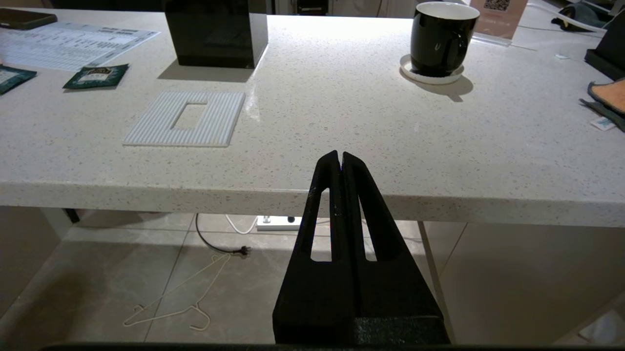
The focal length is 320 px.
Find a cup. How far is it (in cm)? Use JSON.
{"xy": [446, 20], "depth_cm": 44.7}
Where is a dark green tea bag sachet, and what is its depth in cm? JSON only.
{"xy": [94, 77], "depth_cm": 49.3}
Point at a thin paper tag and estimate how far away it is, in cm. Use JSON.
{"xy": [602, 122], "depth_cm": 43.5}
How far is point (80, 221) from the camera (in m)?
1.387
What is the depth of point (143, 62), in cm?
56.1
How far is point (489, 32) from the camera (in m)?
0.668
